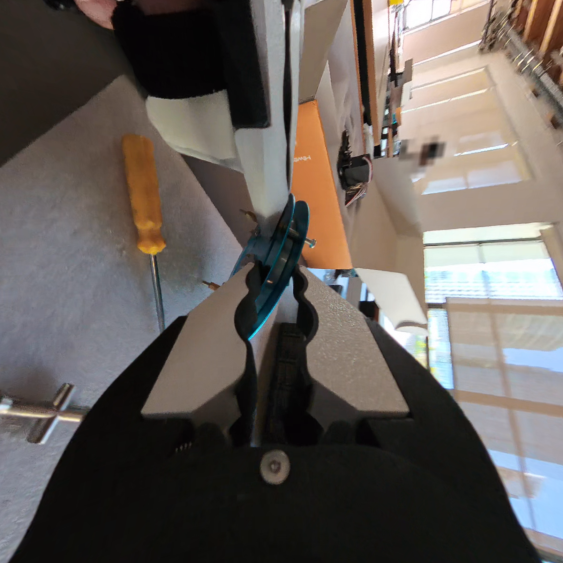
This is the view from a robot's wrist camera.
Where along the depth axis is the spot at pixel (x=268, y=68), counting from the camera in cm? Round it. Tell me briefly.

I'd estimate 8 centimeters.

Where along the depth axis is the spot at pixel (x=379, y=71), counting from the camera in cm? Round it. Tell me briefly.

I'd estimate 129 centimeters.

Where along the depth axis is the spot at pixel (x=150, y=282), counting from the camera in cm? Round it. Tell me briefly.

I'd estimate 18 centimeters.

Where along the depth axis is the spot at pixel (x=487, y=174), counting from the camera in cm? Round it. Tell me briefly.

I'd estimate 459 centimeters.

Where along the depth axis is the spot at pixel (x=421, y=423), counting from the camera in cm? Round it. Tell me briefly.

I'd estimate 6 centimeters.

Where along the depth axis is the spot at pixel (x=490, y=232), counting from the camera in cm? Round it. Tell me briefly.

I'd estimate 394 centimeters.

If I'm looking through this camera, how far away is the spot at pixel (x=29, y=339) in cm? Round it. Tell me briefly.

Around 12 centimeters.

